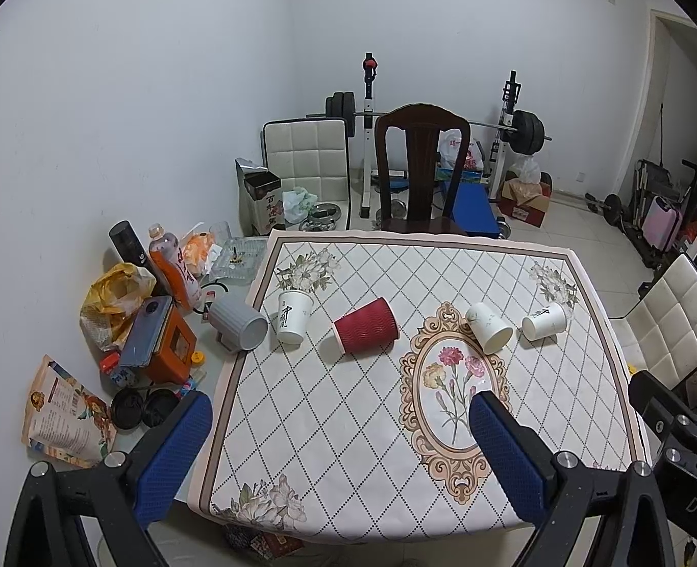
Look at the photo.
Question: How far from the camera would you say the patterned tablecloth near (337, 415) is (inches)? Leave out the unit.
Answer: 19.7

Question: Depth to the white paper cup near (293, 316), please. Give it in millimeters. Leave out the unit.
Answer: 581

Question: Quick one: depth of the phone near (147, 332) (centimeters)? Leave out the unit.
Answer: 47.6

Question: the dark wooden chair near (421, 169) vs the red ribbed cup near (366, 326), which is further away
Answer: dark wooden chair

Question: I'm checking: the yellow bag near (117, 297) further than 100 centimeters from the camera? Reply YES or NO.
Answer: NO

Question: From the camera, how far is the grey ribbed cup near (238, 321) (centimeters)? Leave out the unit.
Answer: 55.2

